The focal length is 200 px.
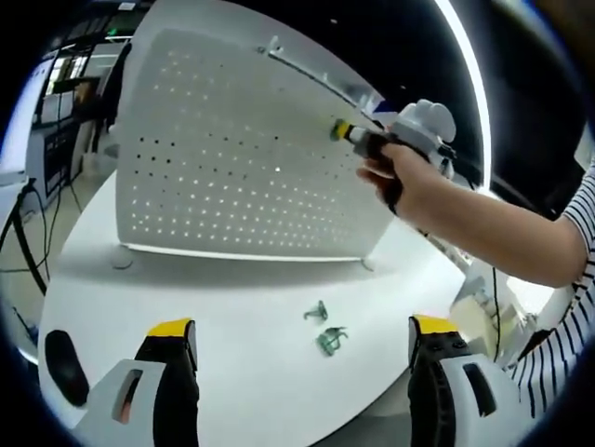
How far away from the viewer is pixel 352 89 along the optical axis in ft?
8.42

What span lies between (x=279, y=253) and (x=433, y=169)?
36.5 centimetres

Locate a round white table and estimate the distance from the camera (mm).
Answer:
[251,391], 189 mm

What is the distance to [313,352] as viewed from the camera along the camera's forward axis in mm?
286

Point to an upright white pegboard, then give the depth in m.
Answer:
(232, 158), 0.283 m

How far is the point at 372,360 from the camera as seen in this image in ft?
1.00

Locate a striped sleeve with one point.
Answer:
(584, 214)

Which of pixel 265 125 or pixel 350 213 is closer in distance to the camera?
pixel 265 125

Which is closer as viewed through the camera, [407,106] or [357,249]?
[407,106]

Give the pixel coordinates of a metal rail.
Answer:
(316, 74)

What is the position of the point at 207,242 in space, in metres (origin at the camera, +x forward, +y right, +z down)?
(0.351, -0.178, 0.028)

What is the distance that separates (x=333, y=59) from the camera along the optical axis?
2.21 meters

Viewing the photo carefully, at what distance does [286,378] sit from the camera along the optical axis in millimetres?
227

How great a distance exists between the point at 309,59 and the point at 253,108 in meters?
2.94

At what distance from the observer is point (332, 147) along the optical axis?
0.35m

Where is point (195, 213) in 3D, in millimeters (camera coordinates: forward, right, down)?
(306, -179, -25)

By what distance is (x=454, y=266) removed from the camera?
138.9 cm

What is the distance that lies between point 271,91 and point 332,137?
0.14 m

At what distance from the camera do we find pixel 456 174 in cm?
392.7

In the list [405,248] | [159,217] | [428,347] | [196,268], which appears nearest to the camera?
[428,347]

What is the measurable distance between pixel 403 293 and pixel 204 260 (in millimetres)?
615
